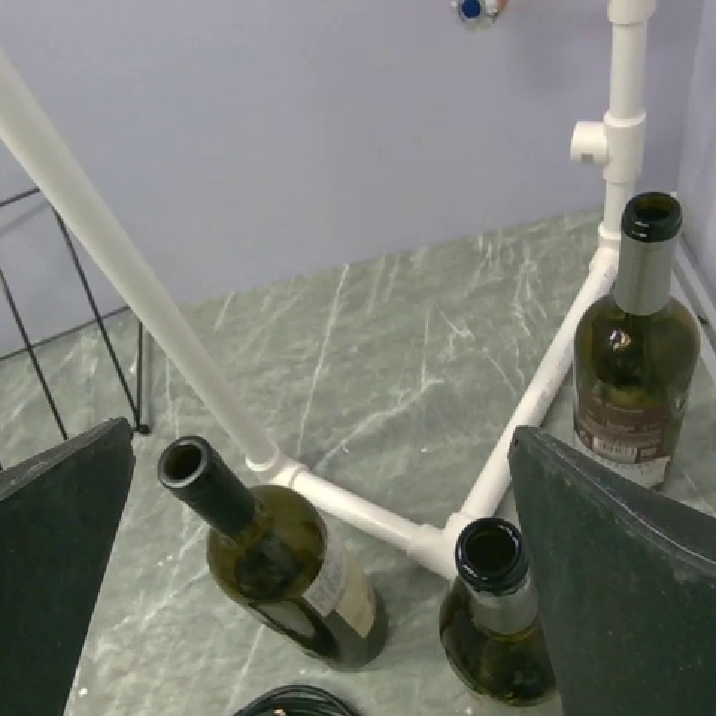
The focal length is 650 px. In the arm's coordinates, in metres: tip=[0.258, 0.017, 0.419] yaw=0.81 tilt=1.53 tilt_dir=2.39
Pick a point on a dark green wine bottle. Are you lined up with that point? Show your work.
Dark green wine bottle: at (491, 627)
Going straight down, the gripper lands at: (460, 654)
Offset right in the picture ≈ 0.018 m
Offset up in the picture ≈ 0.004 m
Picture right, in the arm's axes = (cos(yaw), sin(yaw)) = (cos(0.81), sin(0.81)) = (0.689, 0.724)
Picture up, in the arm's axes = (-sin(yaw), cos(yaw)) = (-0.724, 0.689)
Move = offset right · picture right + offset up · picture up = 0.018 · (0.689, 0.724) + 0.004 · (-0.724, 0.689) = (0.010, 0.016) m
Goal = tip + move = (0.258, 0.017) + (0.010, 0.016) = (0.268, 0.033) m
Length of the move = √(0.010² + 0.016²) = 0.019 m
Lined up (within 0.02 m)? 0.019 < 0.02, so yes
